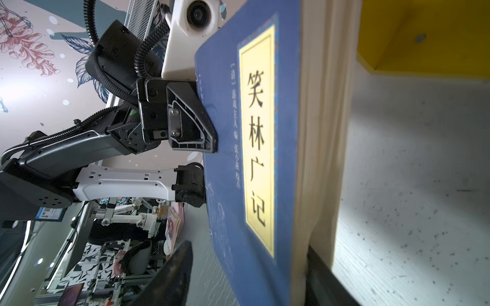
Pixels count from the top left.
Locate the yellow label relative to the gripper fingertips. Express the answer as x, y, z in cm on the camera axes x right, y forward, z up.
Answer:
(0.6, -1.9, 9.0)
